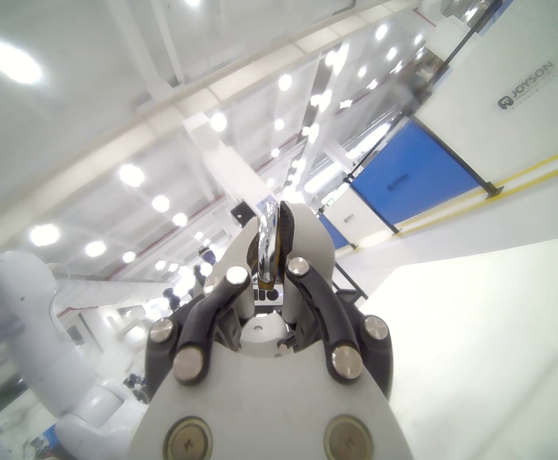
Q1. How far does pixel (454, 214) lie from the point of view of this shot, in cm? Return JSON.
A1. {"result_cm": 212.9}

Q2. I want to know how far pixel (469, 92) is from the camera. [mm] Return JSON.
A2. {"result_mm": 1500}

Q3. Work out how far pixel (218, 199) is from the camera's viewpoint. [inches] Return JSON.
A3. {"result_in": 196.6}

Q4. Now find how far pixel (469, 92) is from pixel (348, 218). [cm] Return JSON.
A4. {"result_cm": 223.8}

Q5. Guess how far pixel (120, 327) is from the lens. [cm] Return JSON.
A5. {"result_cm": 479.8}

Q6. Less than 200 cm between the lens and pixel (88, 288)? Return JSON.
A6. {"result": false}

